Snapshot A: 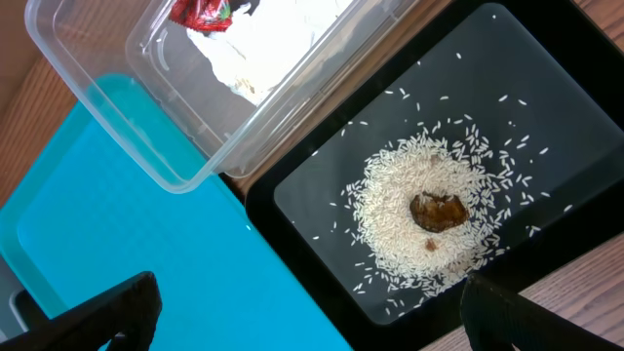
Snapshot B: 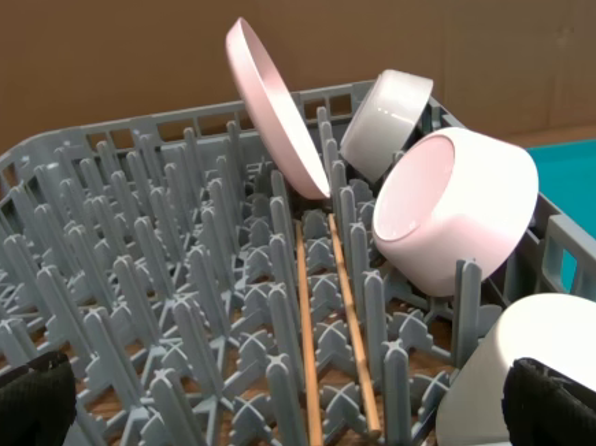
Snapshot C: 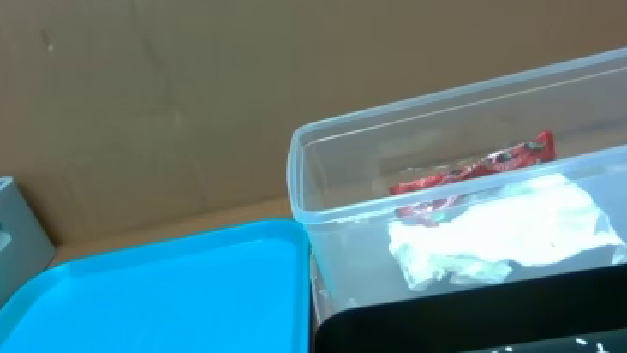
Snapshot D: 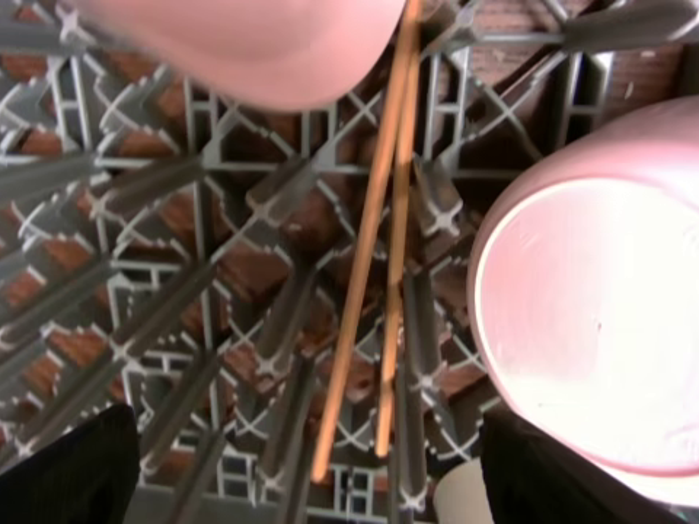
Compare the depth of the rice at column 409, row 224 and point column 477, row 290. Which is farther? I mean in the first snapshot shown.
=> It would be the rice at column 409, row 224.
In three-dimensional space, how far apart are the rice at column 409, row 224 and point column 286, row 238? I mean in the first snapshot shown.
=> Around 11.5 cm.
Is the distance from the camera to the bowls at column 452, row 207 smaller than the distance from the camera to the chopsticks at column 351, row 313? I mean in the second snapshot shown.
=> yes
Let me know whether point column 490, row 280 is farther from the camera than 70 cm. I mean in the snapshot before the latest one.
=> no
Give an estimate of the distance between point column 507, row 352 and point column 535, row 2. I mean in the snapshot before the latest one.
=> roughly 36.5 cm
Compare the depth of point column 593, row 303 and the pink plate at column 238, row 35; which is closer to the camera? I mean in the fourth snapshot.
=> The pink plate at column 238, row 35 is in front.
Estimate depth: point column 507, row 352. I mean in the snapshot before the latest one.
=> 34.0 cm or so.
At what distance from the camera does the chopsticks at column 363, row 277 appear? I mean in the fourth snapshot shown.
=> 20.8 cm from the camera.
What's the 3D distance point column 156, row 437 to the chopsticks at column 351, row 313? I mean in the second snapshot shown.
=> Close to 14.5 cm.
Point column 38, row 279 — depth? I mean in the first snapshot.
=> 39.9 cm, roughly.
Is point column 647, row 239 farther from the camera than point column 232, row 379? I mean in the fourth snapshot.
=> no
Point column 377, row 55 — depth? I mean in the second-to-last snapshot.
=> Estimated at 57.9 cm.
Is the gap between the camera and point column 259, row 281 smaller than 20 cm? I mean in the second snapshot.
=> no
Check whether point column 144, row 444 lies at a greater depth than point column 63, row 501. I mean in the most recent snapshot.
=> yes
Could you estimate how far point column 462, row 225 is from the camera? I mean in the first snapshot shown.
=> Depth: 26.2 cm.
